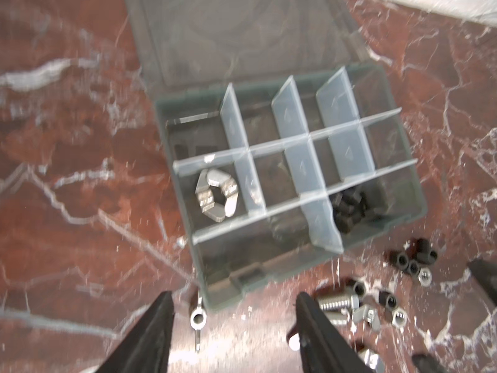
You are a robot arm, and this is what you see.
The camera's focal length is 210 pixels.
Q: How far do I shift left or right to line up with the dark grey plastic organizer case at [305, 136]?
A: right: 7.7 cm
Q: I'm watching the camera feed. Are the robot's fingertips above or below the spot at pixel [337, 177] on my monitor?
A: below
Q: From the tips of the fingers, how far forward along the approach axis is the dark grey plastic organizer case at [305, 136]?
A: 16.3 cm
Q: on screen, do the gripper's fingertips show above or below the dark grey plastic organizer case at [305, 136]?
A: below
